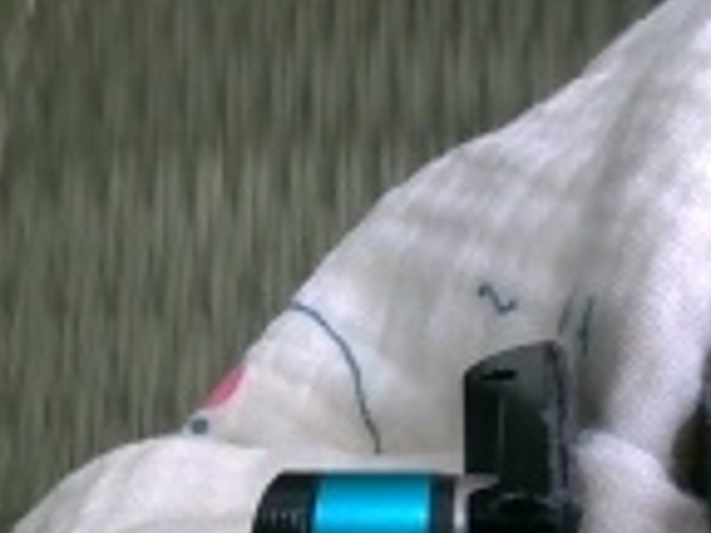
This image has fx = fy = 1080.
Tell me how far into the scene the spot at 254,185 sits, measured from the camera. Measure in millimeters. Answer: ~251 millimeters
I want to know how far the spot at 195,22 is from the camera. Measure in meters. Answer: ~0.282 meters
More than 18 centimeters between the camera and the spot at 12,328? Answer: Yes
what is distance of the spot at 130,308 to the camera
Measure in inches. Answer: ~9.2 inches
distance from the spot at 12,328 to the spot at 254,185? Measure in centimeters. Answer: ~6.0 centimeters
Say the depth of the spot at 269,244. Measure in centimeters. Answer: ~24.1 centimeters
